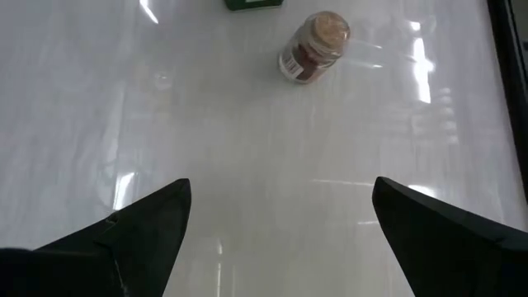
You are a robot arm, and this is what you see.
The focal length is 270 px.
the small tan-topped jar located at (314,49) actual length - 2.5 in.
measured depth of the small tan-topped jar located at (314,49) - 7.8 in.
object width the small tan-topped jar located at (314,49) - 1.5 in.
